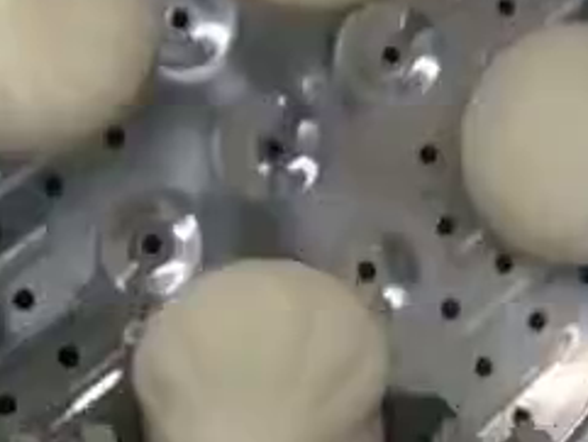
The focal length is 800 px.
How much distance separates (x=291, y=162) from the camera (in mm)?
262

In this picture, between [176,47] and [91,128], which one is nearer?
[91,128]

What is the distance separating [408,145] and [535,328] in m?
0.08

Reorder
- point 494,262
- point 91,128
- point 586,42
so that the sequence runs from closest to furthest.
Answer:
1. point 91,128
2. point 586,42
3. point 494,262

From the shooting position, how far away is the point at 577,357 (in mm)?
279

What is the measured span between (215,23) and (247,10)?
0.037ft

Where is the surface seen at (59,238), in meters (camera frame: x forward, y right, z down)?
(0.248, -0.075, 0.005)

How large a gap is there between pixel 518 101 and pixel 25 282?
162 mm

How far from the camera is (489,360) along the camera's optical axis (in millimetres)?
274

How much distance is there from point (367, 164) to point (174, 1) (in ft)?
0.27

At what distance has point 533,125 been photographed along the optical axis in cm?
24.6

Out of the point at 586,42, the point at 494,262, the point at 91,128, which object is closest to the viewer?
the point at 91,128

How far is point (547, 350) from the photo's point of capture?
278mm

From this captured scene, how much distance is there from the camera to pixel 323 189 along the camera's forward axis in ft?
0.87

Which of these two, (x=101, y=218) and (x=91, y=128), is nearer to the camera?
(x=91, y=128)

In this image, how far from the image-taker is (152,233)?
0.832ft

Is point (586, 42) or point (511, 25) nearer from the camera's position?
point (586, 42)

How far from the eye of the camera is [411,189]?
0.27 m

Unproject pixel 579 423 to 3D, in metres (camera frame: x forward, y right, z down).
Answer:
(0.273, 0.094, 0.067)

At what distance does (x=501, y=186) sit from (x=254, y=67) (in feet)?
0.29

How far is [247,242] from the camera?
0.26 metres

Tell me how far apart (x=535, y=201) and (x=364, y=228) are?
0.05 meters

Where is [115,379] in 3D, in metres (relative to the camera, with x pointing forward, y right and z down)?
(0.248, -0.057, 0.050)
